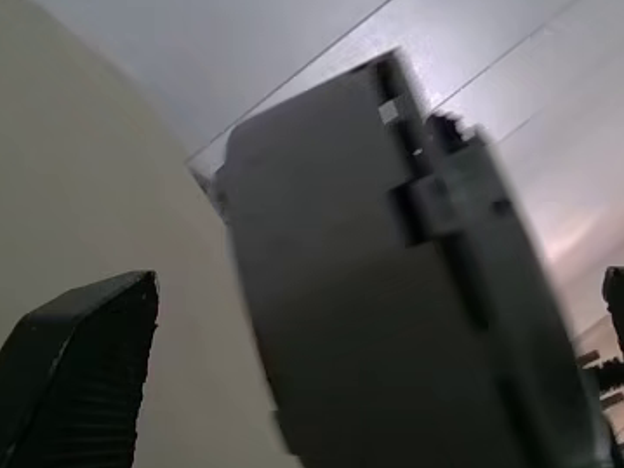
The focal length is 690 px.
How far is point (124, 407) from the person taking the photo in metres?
0.088

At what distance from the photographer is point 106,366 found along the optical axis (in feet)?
0.269

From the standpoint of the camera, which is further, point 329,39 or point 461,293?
point 329,39

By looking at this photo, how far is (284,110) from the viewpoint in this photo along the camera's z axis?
0.365ft

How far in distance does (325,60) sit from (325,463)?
938 mm

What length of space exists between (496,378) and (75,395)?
0.050 m

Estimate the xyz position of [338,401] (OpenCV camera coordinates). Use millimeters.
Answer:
(3, 22, 90)

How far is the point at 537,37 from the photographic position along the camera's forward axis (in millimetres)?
1129

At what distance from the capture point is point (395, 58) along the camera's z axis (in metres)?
0.110

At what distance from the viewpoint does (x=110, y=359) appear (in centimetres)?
8.3

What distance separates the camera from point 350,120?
0.104 m

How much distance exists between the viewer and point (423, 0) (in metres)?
0.954

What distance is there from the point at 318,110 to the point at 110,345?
0.157ft

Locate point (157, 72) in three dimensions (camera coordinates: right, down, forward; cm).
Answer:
(-19.7, -20.5, 87.4)

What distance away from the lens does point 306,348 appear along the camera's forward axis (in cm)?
9.2

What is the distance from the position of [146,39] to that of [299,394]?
808 millimetres

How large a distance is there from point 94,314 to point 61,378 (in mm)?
11

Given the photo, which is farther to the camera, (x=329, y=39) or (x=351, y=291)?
(x=329, y=39)

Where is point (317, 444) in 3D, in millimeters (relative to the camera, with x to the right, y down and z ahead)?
(1, 28, 91)
